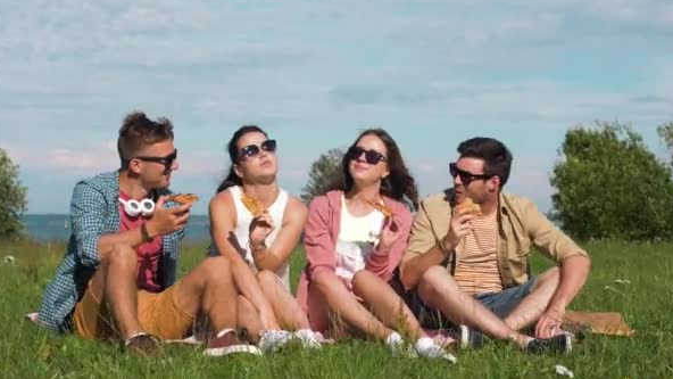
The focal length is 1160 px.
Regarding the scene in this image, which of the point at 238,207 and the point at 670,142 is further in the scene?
the point at 670,142

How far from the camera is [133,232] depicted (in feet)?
22.7

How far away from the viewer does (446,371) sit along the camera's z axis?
5.73 m

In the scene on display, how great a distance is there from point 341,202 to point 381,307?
3.64ft

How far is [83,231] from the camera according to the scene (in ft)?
23.0

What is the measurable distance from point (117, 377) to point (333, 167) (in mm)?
3933

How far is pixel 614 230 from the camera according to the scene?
4174 centimetres

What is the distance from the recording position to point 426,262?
23.8ft

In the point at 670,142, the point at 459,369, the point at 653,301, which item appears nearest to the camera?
the point at 459,369

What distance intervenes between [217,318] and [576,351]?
2.06 meters

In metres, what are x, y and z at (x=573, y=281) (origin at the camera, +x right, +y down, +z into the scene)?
(1.53, 0.60, 7.47)

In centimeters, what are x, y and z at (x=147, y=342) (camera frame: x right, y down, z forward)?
(-105, 85, 644)

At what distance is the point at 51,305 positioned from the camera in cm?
738

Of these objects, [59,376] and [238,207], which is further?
[238,207]

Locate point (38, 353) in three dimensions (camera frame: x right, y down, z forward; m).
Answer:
(-1.65, 0.91, 6.40)

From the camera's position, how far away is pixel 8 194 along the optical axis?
47.0 meters

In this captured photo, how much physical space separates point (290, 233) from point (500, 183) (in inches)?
57.9

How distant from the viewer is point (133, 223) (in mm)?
7365

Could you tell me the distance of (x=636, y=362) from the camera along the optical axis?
20.3 feet

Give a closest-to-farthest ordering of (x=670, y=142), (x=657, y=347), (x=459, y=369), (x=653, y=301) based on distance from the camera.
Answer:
(x=459, y=369)
(x=657, y=347)
(x=653, y=301)
(x=670, y=142)

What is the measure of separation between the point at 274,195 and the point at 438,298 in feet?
4.57

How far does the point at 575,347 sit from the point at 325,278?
1586mm

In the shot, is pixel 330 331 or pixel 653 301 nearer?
pixel 330 331
